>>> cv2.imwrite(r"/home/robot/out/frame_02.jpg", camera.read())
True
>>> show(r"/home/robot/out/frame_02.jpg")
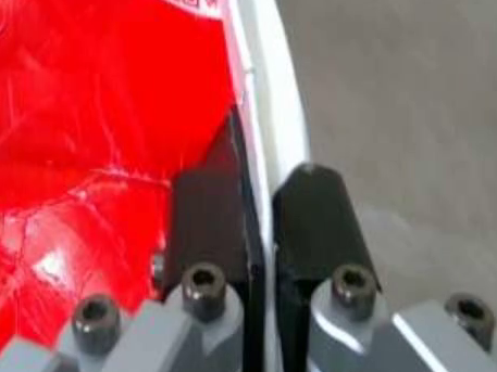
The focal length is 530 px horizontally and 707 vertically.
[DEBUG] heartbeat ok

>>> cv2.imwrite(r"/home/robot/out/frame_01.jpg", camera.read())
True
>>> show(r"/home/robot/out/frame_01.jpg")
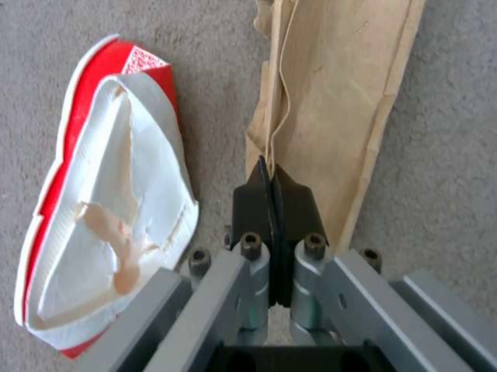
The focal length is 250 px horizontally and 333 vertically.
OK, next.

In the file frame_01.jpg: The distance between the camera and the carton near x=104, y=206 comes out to 131 mm.
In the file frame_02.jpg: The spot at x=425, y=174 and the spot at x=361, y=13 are 214 mm apart.
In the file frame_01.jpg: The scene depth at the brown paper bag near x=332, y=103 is 155 mm.
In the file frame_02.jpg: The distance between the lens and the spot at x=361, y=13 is 685 mm.
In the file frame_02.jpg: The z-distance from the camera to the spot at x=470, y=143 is 552 mm.
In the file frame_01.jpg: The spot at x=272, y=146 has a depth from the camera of 144 mm.
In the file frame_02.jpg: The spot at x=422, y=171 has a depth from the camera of 543 mm.
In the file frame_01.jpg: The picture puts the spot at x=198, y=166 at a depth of 173 mm.
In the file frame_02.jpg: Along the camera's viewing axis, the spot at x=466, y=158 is 543 mm out.
